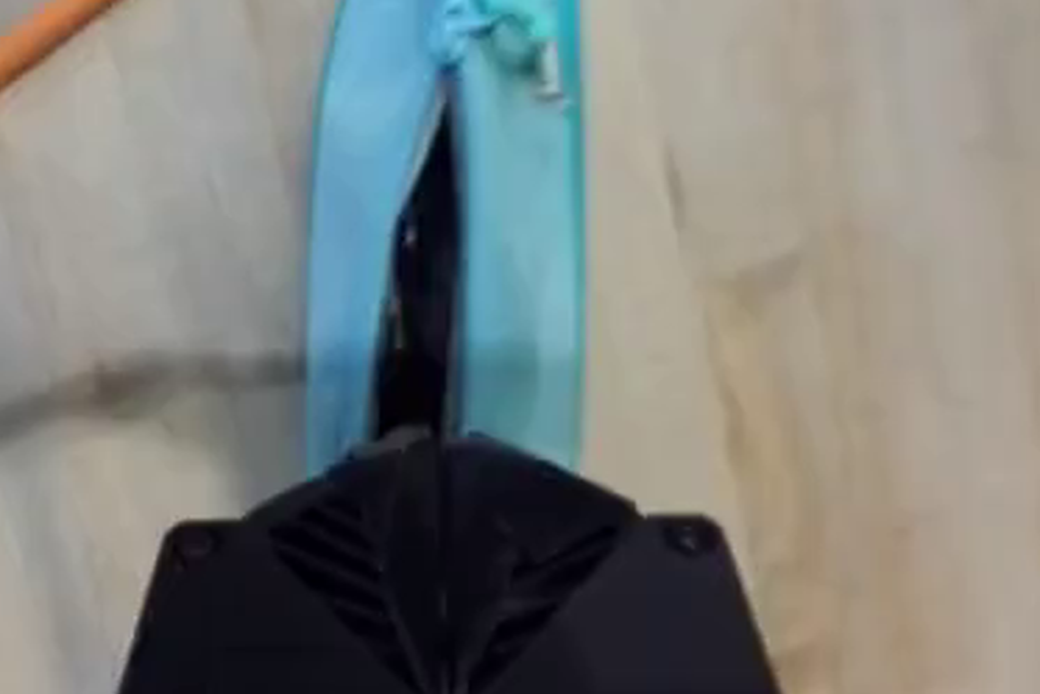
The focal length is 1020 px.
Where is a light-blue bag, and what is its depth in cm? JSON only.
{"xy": [458, 18], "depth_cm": 25.0}
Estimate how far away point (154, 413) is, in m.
0.34
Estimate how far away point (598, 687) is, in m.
0.14
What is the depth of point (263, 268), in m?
0.34
